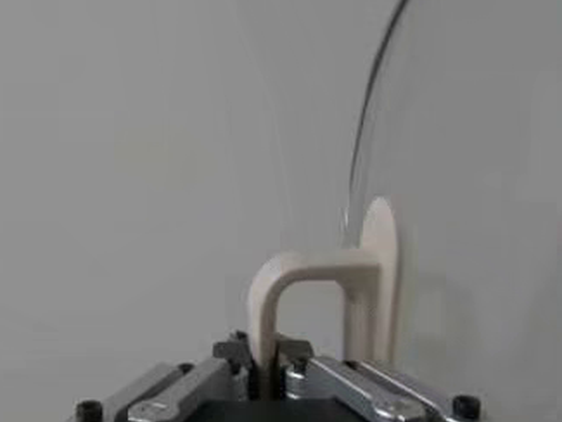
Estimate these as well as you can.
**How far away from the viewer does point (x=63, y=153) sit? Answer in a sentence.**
From where the picture was taken, point (x=63, y=153) is about 61.6 cm away.

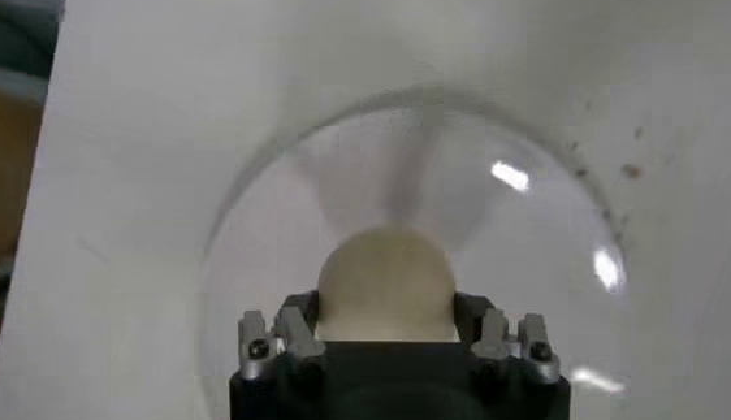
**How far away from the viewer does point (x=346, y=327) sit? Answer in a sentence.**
From where the picture was taken, point (x=346, y=327) is about 22.0 cm away.

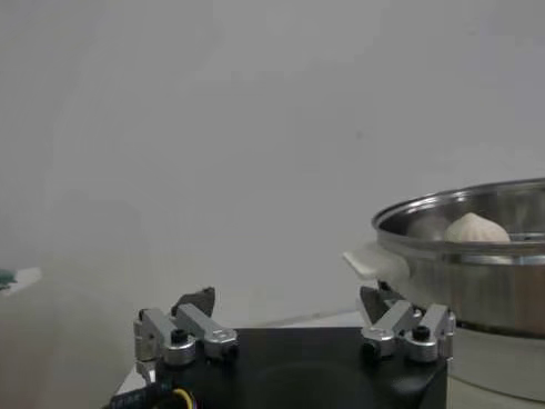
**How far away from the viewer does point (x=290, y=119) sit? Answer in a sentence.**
From where the picture was taken, point (x=290, y=119) is about 65.6 cm away.

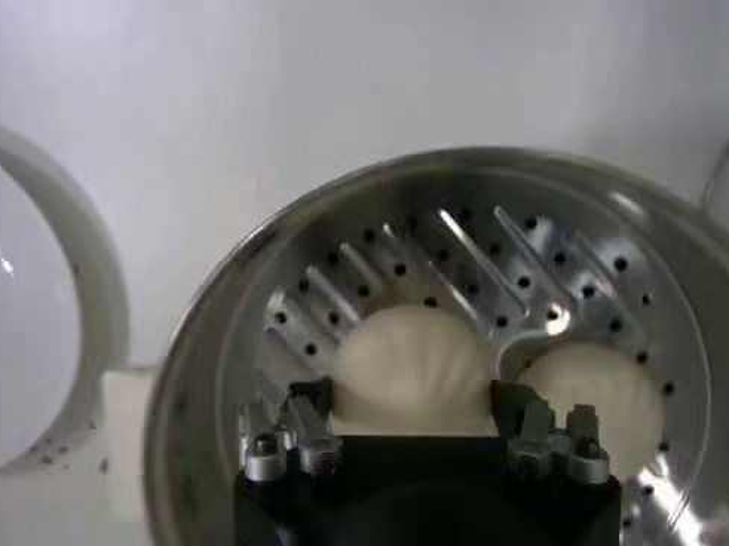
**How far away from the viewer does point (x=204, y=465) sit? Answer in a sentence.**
From where the picture was taken, point (x=204, y=465) is about 27.0 cm away.

